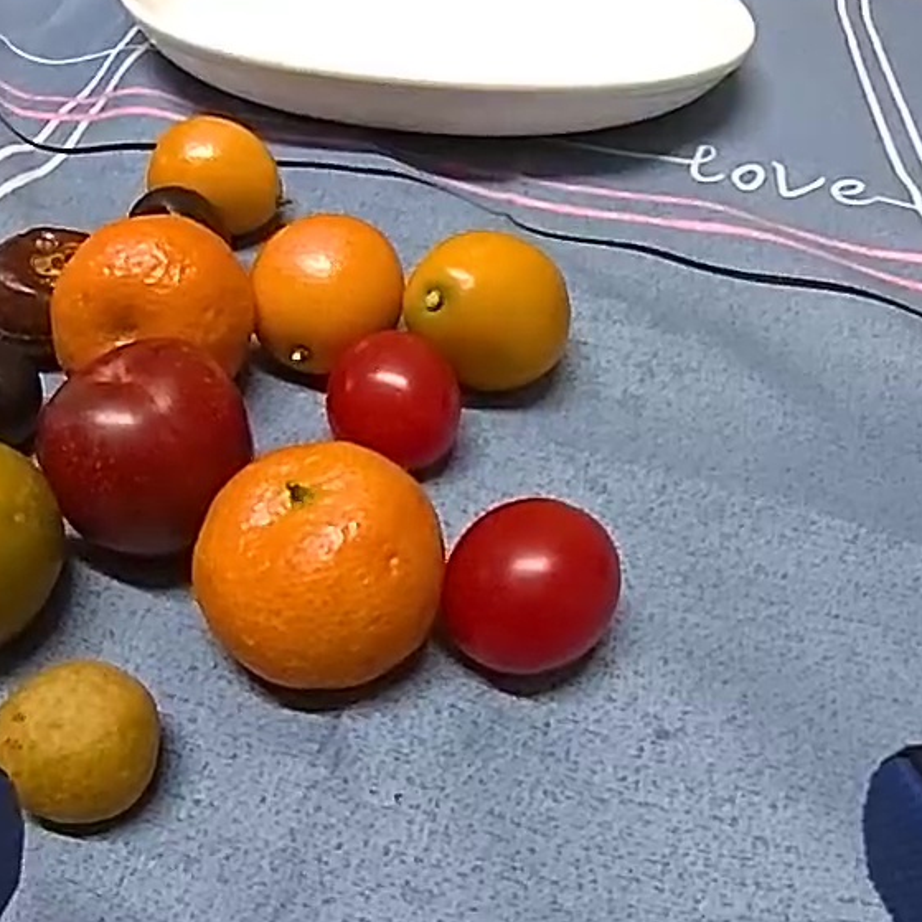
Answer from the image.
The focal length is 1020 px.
If I poke the left side of the red tomato at (528, 581), as seen in the image, does it move closer to the small yellow-green fruit at (70, 738)? Format: JSON Answer: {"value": "no"}
Would shoving the small yellow-green fruit at (70, 738) leftward bring it closer to the middle of the picture? Format: JSON Answer: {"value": "no"}
Turning the camera which way, right or left, would fail to move the orange at (317, 551) toward the centre of the frame? Format: JSON Answer: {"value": "right"}
